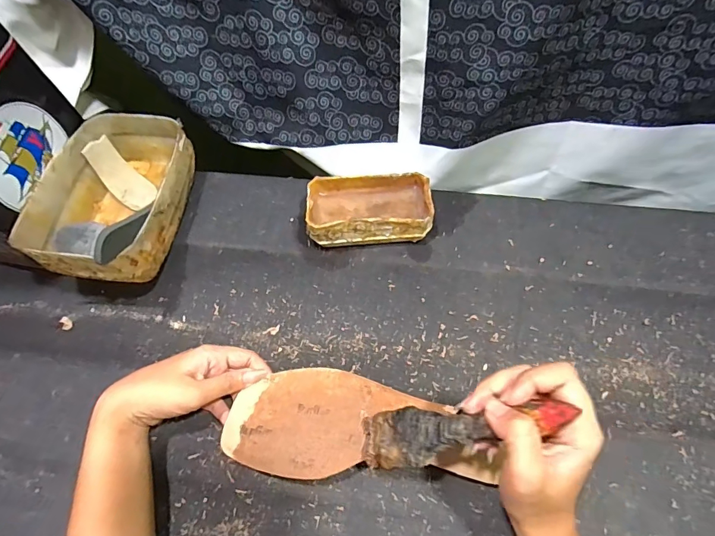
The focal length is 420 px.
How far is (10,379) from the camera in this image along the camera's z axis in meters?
0.40

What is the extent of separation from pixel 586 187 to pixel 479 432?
1.780 feet

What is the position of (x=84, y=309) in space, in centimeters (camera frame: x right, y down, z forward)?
(-30.5, 4.6, 46.7)

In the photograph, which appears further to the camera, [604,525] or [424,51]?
[424,51]

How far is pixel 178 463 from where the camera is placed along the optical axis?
1.165 ft

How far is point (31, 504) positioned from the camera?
0.35 metres

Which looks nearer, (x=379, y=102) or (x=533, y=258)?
(x=533, y=258)

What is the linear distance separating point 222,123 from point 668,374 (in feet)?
1.90

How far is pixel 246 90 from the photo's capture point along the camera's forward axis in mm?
537

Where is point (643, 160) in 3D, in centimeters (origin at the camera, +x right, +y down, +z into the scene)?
(41.7, -15.8, 61.1)

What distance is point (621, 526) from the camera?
31.6 cm

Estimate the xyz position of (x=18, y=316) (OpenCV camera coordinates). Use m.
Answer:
(-0.375, 0.054, 0.462)

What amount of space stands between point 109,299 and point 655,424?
1.842 ft

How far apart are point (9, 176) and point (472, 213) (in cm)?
45.2

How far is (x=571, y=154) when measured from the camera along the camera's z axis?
611 mm

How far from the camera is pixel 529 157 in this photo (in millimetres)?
619

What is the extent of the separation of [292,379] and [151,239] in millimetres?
193

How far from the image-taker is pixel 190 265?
0.46 metres

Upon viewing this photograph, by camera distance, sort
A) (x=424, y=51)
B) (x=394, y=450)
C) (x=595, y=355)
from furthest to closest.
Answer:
(x=424, y=51)
(x=595, y=355)
(x=394, y=450)

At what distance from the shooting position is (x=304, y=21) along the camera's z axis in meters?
0.47

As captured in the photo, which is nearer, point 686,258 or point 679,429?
point 679,429

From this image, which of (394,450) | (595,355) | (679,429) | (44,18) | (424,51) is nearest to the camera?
(394,450)

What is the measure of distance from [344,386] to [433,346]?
0.11m
